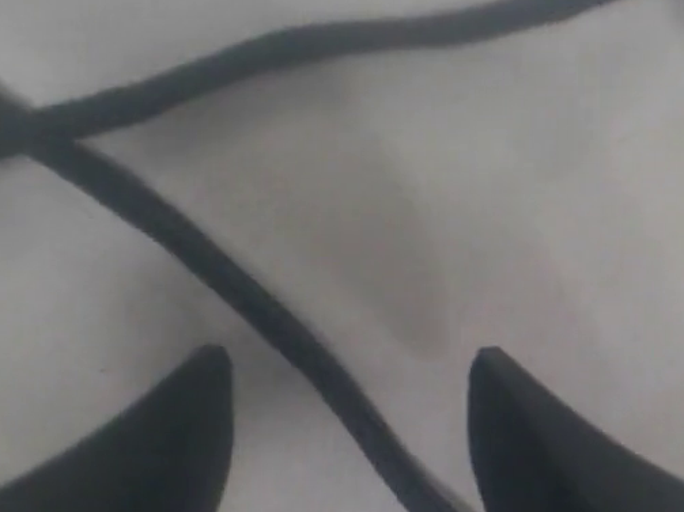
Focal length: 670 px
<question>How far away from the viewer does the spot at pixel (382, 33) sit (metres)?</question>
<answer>Approximately 0.138 metres.</answer>
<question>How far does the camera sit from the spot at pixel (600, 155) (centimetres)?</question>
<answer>I'd estimate 15.1 centimetres.</answer>
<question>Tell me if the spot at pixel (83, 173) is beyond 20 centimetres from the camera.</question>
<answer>no</answer>
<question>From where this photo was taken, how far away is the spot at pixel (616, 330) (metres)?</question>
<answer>Around 0.158 metres.</answer>
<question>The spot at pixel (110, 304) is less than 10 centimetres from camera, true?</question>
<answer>no</answer>
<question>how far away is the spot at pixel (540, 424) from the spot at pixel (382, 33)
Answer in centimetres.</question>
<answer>They're about 8.7 centimetres apart.</answer>
